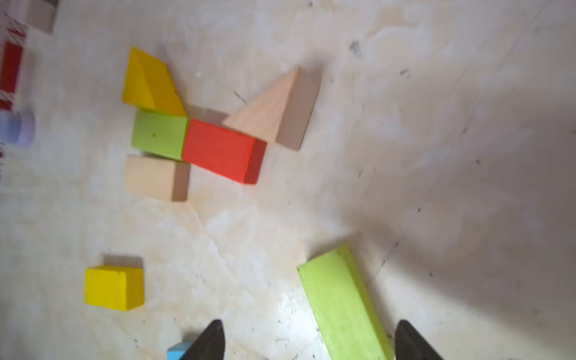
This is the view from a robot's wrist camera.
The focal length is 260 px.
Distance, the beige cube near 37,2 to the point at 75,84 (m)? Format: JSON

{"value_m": 0.099}

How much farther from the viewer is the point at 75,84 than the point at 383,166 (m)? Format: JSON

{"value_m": 0.160}

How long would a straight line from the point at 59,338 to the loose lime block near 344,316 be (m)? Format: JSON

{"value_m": 0.331}

